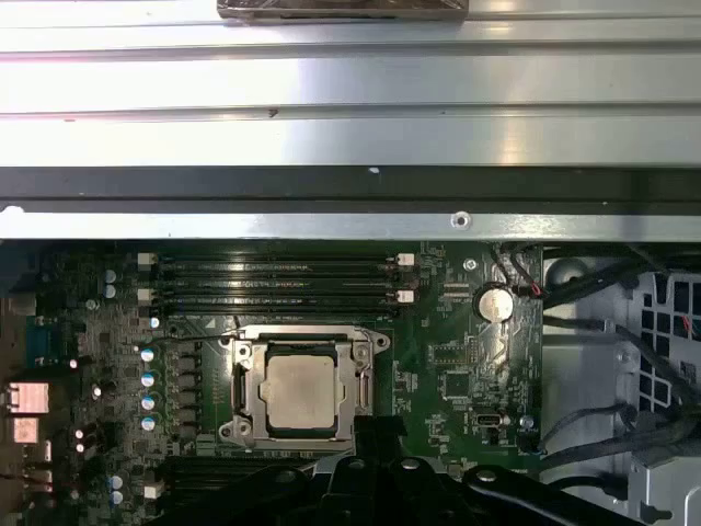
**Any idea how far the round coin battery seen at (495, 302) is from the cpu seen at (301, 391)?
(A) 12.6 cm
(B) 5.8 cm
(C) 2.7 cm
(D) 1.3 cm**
(A)

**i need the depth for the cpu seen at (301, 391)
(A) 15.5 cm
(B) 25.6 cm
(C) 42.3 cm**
(B)

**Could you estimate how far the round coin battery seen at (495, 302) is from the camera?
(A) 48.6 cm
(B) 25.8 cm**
(B)

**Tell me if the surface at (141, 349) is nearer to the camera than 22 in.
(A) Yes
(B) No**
(A)

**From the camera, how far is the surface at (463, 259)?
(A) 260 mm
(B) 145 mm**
(A)

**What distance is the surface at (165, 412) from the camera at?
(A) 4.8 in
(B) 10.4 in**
(B)

